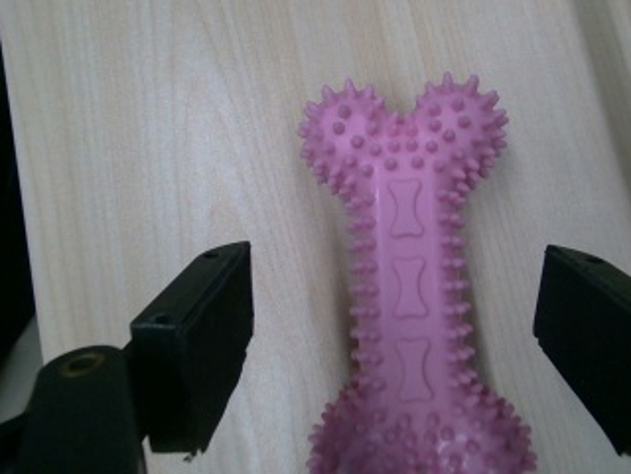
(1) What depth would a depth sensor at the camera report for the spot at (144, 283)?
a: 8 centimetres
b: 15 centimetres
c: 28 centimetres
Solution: b
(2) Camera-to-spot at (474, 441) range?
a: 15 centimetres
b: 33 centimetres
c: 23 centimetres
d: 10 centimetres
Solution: d
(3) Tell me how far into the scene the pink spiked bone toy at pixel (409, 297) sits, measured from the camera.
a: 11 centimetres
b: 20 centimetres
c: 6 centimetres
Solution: a
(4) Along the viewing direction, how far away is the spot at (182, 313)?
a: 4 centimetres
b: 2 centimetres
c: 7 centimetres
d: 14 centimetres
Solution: c
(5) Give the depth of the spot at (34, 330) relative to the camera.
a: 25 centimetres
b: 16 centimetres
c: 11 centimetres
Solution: a
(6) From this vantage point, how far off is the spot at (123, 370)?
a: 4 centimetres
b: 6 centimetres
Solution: b
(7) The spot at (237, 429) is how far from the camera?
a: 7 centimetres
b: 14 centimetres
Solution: b
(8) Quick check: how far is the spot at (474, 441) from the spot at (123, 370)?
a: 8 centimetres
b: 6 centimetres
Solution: a
